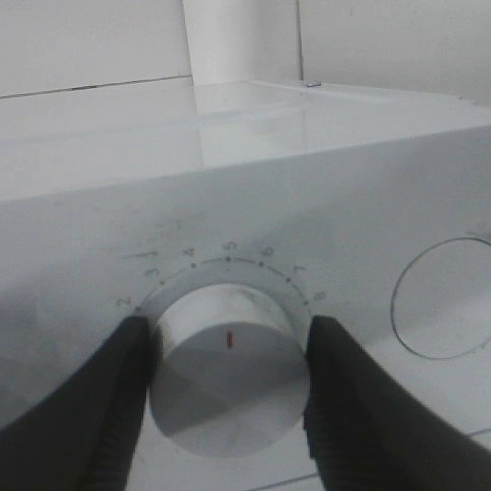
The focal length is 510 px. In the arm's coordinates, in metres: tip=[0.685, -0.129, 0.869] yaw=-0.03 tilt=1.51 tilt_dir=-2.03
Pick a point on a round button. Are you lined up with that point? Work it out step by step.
Round button: at (453, 292)
Going straight down, the gripper lands at: (228, 360)
Offset right in the image: about -0.007 m, after correcting for the viewing angle (in raw pixels, the point is right of the landing spot)
Offset up in the image: about -0.003 m
Image right, in the arm's axes = (cos(yaw), sin(yaw)) = (cos(-0.03), sin(-0.03)) = (1.000, -0.030)
Image up, in the arm's axes = (-sin(yaw), cos(yaw)) = (0.030, 1.000)
Move = offset right * image right + offset up * image up = -0.007 * (1.000, -0.030) + (-0.003) * (0.030, 1.000) = (-0.007, -0.003) m
Target = tip + move = (0.685, -0.129) + (-0.007, -0.003) = (0.678, -0.132) m
Length of the move = sqrt((-0.007)^2 + (-0.003)^2) = 0.008 m
Lined up (within 0.02 m)? 0.008 < 0.02, so yes
